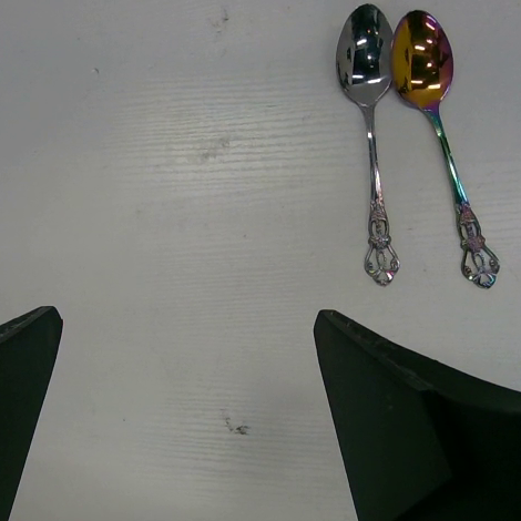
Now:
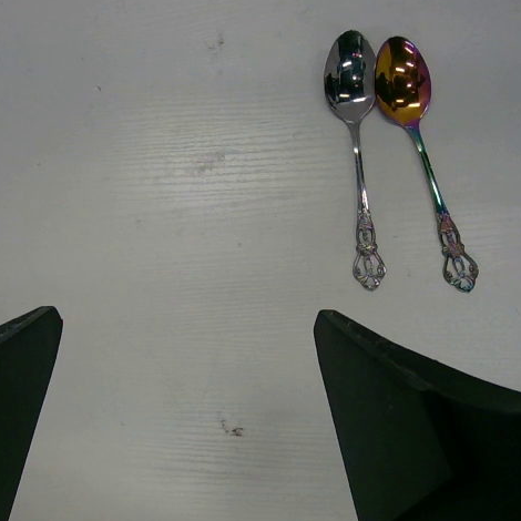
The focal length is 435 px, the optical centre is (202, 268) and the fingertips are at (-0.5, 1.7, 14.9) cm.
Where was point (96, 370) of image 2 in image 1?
[98, 366]
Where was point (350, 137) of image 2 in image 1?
[364, 121]
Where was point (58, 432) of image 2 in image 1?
[60, 427]
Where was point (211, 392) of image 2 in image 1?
[215, 390]
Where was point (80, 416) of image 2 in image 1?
[82, 411]
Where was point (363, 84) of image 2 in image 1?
[378, 64]
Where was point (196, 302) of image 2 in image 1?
[200, 296]
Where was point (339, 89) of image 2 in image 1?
[353, 69]
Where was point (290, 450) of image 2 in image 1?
[296, 449]
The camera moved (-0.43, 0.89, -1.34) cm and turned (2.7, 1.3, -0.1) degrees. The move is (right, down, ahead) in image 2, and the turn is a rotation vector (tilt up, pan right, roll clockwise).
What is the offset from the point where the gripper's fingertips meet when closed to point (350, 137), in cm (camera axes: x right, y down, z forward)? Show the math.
Match in image 1: (364, 121)
Lens distortion: small
Corrected for the turn = (364, 121) rotated by (-2.7, -1.3, 0.1) degrees = (351, 145)
Shift in y = 145 - 137 = 8 px, too small to triangulate
Depth ≈ 28.6 cm
Right of the camera = (x - centre x) · depth / focal length = (350 - 202) · 28.6 / 435 = 9.7 cm
Down from the camera = (y - centre y) · depth / focal length = (137 - 268) · 28.6 / 435 = -8.6 cm
Offset = (right, down, depth) - fingertips = (9.7, -8.6, 28.6) - (-0.5, 1.7, 14.9) = (10.2, -10.3, 13.7) cm
Between the fingers? no
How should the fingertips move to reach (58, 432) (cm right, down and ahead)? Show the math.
Match in image 1: (60, 427)
Lens distortion: small
Corrected for the turn = (60, 427) rotated by (-2.7, -1.3, 0.1) degrees = (46, 452)
Shift in y = 452 - 432 = 20 px
Pixels from centre = 452 - 268 = 184 px
Depth = (focal length · move down - pixels from centre · move ahead) / shift = (435 · 0.89 - 184 · (-1.34)) / 20 = (387.15 - (-246.56)) / 20 = 633.71 / 20 = 31.7 cm
Right of the camera ≈ -10.6 cm
Down from the camera ≈ 12.1 cm
Offset = (right, down, depth) - fingertips = (-10.6, 12.1, 31.7) - (-0.5, 1.7, 14.9) = (-10.1, 10.4, 16.8) cm
Between the fingers? no
